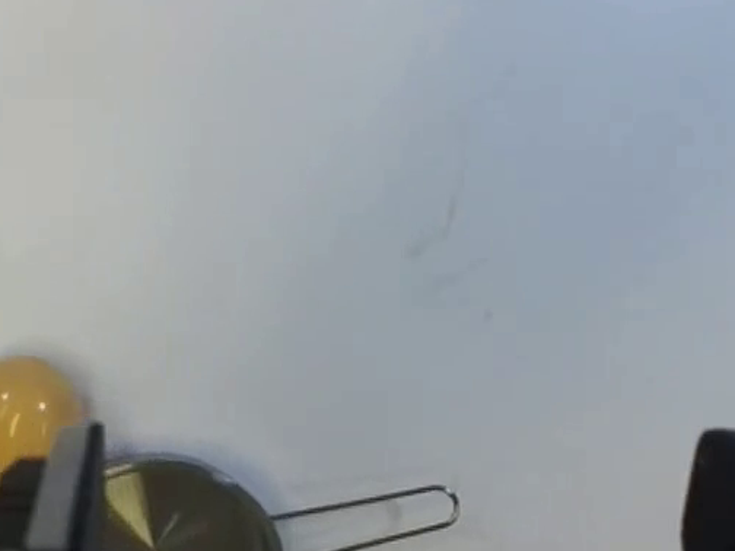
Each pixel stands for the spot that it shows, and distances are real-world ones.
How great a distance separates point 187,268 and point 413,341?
0.301 feet

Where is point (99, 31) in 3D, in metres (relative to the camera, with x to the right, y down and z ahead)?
(-0.096, -0.088, 0.379)

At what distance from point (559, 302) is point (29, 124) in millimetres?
211

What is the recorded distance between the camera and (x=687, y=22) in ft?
1.37

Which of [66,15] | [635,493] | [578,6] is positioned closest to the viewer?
[66,15]

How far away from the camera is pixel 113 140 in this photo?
386 millimetres

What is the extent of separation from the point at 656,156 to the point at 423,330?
0.350ft

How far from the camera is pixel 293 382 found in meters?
0.41

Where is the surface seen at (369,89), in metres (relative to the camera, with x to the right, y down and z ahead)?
(0.000, -0.067, 0.400)

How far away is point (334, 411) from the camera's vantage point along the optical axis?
0.42 metres

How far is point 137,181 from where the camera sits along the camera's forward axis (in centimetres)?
39.0

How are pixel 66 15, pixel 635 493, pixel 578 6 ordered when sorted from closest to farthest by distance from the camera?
pixel 66 15, pixel 578 6, pixel 635 493

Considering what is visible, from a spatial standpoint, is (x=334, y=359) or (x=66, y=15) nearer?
(x=66, y=15)

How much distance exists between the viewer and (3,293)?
38.8 centimetres

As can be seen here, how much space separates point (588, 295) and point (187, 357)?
156mm

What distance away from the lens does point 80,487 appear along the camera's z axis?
5.10 inches

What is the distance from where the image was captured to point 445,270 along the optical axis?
41.7 cm

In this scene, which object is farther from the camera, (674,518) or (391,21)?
(674,518)

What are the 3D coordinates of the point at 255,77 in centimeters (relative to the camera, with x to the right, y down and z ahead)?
(-4.1, -7.2, 39.2)

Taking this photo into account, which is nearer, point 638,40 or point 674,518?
point 638,40

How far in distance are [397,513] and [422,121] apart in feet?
0.51

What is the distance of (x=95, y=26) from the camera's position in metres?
0.38

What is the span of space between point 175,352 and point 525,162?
0.15 meters
